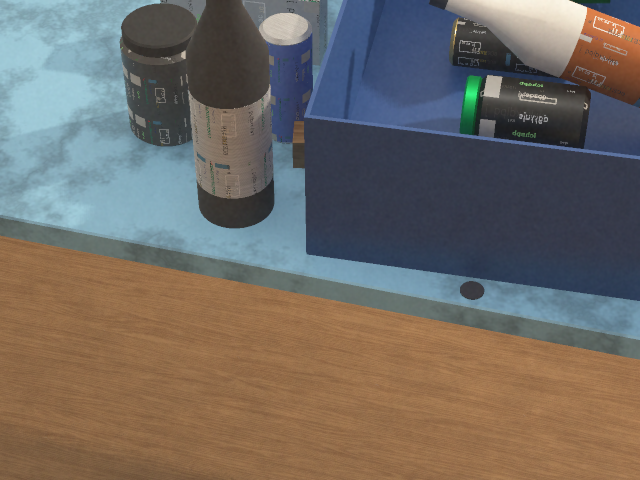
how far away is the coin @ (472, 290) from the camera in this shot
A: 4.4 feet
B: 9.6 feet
A
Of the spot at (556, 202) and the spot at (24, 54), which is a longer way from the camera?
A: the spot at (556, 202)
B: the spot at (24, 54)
B
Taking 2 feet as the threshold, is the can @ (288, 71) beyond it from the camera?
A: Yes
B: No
A
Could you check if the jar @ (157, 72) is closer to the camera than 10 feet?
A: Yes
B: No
A
